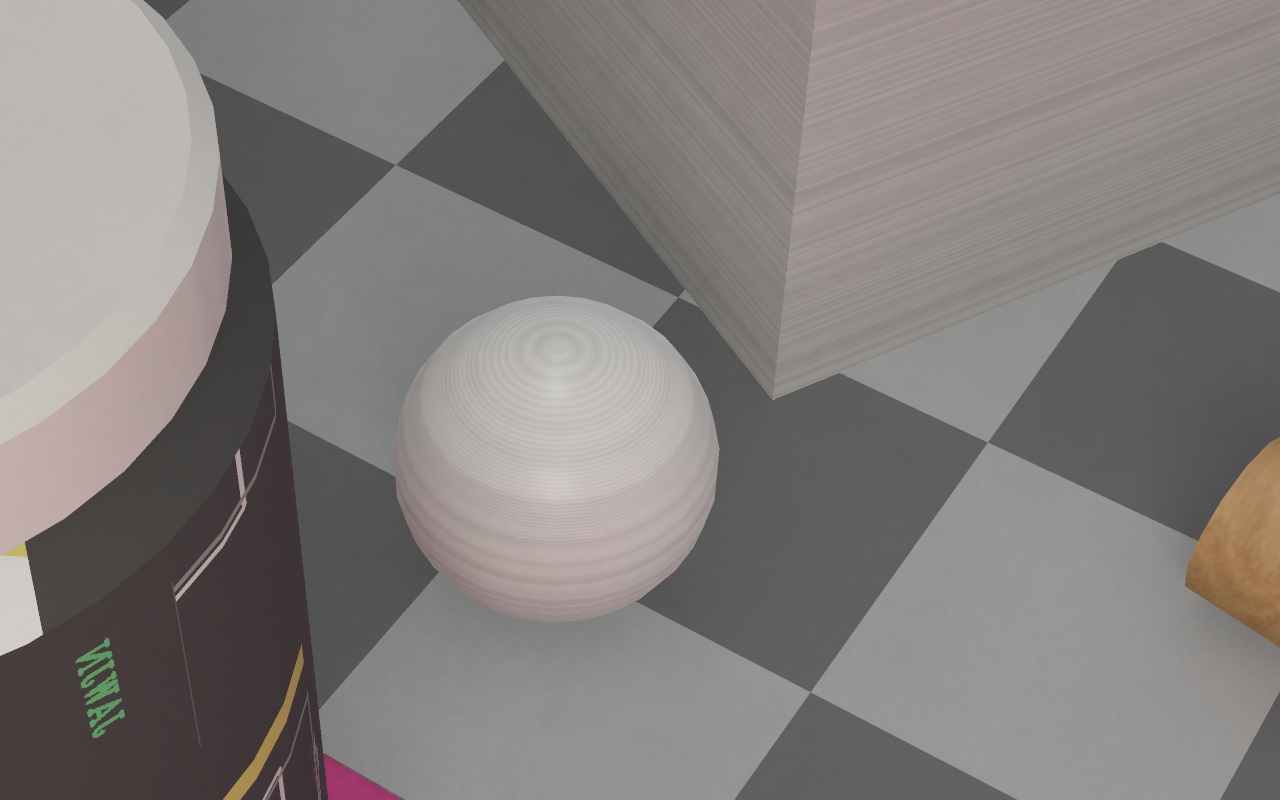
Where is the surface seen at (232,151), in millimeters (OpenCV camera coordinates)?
(-65, -40, 397)

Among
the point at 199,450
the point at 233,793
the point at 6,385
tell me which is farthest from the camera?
the point at 233,793

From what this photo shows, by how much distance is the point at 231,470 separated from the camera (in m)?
0.199

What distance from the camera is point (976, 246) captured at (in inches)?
14.37

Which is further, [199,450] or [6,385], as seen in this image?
[199,450]

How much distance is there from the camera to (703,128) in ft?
1.158

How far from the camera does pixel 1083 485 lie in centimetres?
35.6

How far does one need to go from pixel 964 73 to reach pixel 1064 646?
0.258 ft

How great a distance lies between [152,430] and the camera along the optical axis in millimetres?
190

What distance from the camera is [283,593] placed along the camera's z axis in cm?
22.2

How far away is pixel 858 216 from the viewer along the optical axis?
34.5 cm

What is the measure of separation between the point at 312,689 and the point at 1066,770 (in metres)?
0.119

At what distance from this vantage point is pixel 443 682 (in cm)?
33.0

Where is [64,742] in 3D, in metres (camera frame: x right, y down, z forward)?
(-0.045, 0.027, 0.197)

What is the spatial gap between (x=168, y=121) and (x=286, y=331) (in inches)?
6.97

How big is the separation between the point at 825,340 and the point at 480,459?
0.073m

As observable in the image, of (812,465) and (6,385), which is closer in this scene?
(6,385)

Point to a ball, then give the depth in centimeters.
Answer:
[556,459], 30.7 centimeters
